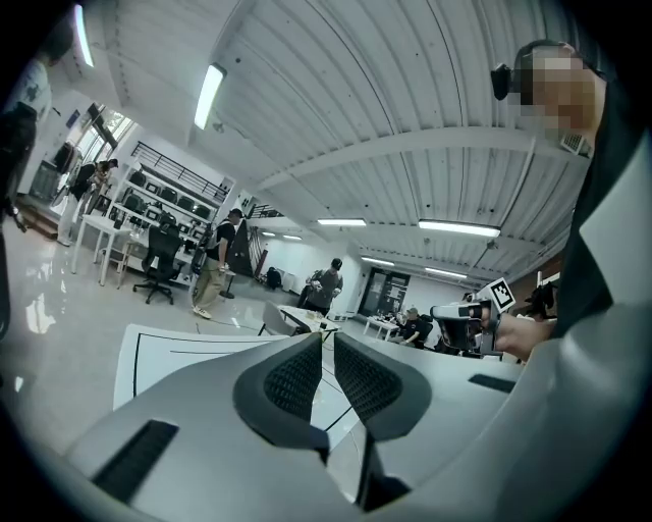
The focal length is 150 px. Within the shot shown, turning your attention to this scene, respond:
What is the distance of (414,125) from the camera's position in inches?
50.86

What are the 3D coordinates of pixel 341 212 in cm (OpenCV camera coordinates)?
(35.8, -126.3, 404.1)

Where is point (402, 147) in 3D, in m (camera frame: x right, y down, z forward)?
(0.875, -1.321, 1.478)

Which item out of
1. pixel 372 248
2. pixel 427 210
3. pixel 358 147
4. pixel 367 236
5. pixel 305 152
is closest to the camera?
pixel 358 147

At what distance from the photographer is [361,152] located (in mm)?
1801

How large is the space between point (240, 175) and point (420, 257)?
6.129 meters

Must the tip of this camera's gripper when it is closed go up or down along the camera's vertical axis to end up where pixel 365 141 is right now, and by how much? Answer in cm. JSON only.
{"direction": "up", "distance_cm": 165.9}

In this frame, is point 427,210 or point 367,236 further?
point 367,236

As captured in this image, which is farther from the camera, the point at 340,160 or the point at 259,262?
the point at 259,262

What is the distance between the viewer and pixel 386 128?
1468 millimetres

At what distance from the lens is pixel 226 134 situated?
2162 mm

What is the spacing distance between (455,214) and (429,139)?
5.824 feet

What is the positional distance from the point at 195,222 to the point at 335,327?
3.557 m

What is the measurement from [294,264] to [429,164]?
5.016 metres

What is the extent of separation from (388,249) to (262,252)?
4939 millimetres

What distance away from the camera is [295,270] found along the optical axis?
5.636 m

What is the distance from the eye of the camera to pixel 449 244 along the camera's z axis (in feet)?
11.329

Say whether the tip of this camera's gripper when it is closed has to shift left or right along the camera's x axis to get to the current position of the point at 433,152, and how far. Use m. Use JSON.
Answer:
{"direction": "right", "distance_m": 1.320}

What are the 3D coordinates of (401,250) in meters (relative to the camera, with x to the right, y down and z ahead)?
(2.543, -0.317, 5.050)

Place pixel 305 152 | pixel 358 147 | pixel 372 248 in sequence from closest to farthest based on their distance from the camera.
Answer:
1. pixel 358 147
2. pixel 305 152
3. pixel 372 248

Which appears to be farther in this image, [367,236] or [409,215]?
[367,236]

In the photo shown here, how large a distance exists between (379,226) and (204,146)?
4.828 metres

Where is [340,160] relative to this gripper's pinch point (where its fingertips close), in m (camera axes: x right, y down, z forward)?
(0.171, -1.495, 1.911)

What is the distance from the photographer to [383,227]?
381.1 cm

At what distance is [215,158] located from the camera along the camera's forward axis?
2895mm

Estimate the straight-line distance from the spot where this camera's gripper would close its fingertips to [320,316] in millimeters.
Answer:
2500

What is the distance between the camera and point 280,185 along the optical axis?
3652 millimetres
